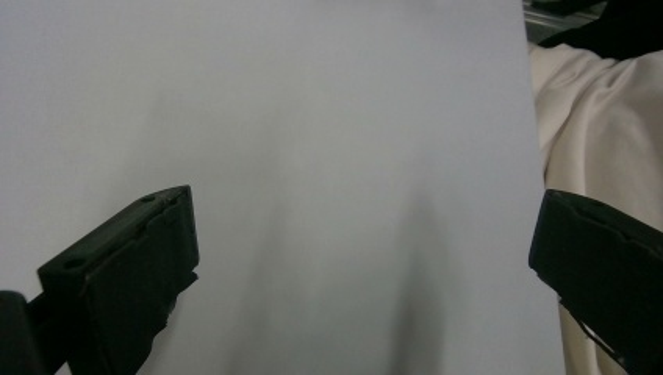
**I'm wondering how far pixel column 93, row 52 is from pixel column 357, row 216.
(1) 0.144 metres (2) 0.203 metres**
1

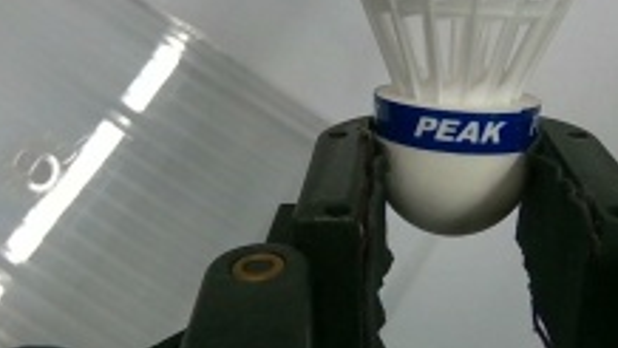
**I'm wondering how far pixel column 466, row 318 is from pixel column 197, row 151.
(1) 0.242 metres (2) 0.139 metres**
2

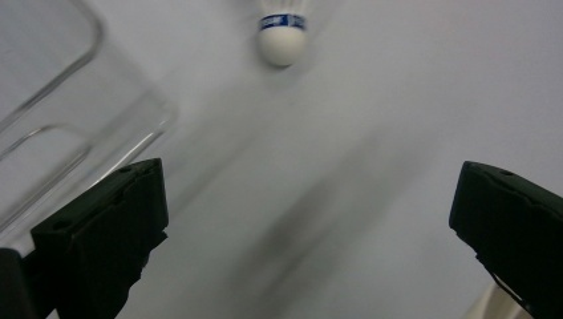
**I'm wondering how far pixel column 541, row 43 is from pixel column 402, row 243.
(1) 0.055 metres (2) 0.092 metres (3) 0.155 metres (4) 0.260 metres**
3

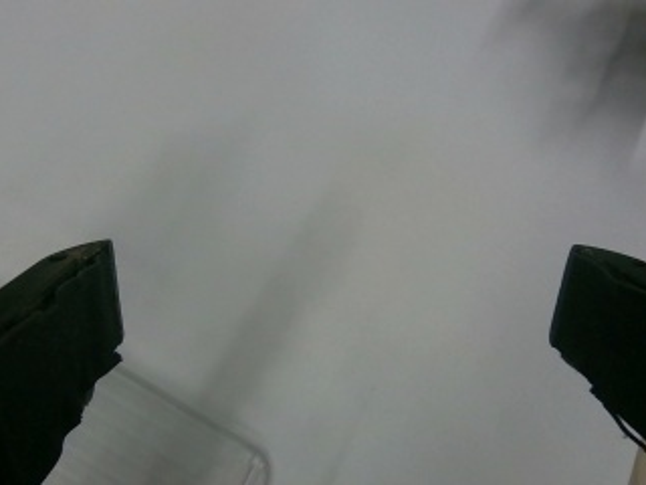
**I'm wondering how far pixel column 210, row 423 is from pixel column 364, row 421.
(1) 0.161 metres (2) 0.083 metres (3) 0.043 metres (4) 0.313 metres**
2

